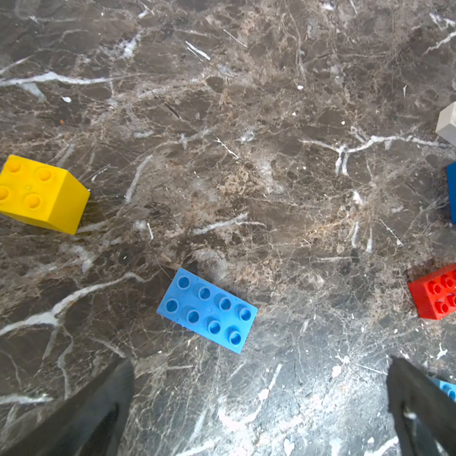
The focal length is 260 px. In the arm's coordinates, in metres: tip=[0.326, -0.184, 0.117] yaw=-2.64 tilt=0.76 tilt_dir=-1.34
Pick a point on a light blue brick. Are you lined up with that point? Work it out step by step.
Light blue brick: pixel (207, 310)
Going straight down, the gripper lands at: (228, 340)
Error right in the picture ≈ -0.014 m
Error up in the picture ≈ 0.019 m
Picture right, in the arm's axes = (cos(yaw), sin(yaw)) = (cos(-2.64), sin(-2.64)) = (-0.877, -0.481)
Picture up, in the arm's axes = (-sin(yaw), cos(yaw)) = (0.481, -0.877)
Move = error right * picture right + error up * picture up = -0.014 * (-0.877, -0.481) + 0.019 * (0.481, -0.877) = (0.021, -0.010) m
Goal = tip + move = (0.326, -0.184) + (0.021, -0.010) = (0.347, -0.194) m
Length of the move = sqrt(0.021^2 + (-0.010)^2) = 0.023 m
Lined up (within 0.02 m)? 0.023 >= 0.02, so no
